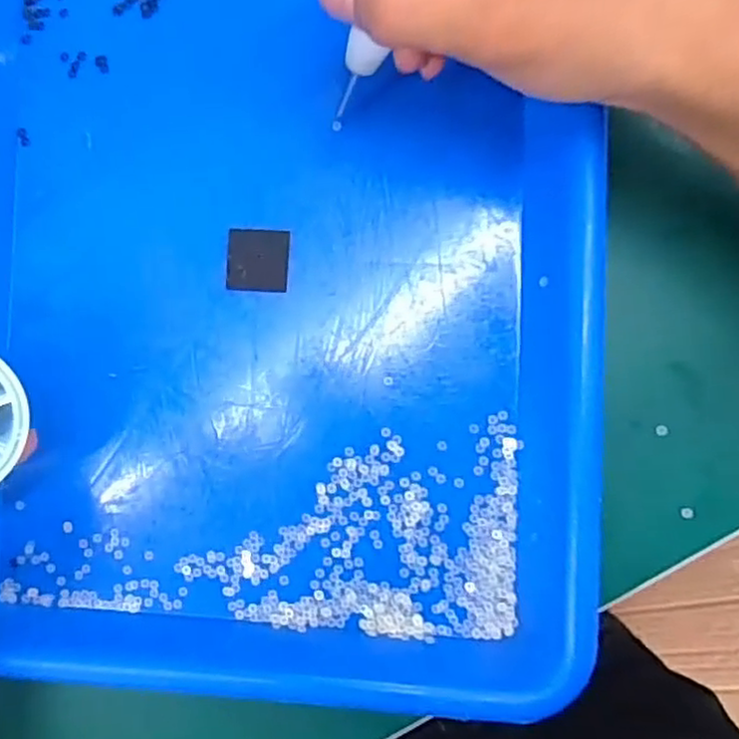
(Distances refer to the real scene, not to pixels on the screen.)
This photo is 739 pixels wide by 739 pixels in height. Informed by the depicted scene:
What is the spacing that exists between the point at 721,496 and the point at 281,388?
0.173 meters

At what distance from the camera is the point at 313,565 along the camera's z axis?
0.898 ft

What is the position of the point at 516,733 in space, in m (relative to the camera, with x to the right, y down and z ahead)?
(0.076, 0.200, 0.391)

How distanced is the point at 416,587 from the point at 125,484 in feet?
0.412

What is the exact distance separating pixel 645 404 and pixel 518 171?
0.104 m

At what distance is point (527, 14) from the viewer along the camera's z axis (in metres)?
0.209

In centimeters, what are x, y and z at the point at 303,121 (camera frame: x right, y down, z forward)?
(-2.9, -10.4, 28.5)

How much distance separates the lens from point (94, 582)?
10.47 inches

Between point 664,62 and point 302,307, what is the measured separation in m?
0.141

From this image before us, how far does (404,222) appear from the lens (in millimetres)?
286

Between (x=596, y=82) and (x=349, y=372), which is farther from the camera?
(x=349, y=372)

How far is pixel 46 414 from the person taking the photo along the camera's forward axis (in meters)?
0.268

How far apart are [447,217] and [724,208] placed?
99 millimetres

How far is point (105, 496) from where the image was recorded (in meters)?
0.268

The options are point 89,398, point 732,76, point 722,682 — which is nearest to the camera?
point 732,76

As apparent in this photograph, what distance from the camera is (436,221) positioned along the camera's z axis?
0.286 meters

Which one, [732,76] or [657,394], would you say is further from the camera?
[657,394]

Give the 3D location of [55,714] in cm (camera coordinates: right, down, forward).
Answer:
(-15.0, 16.6, 29.7)

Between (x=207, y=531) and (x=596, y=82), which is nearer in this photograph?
(x=596, y=82)

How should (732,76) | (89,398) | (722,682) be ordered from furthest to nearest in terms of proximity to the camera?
1. (722,682)
2. (89,398)
3. (732,76)

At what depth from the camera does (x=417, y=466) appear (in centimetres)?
28.0

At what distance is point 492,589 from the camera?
0.280 metres

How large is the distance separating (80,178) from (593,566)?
0.251m
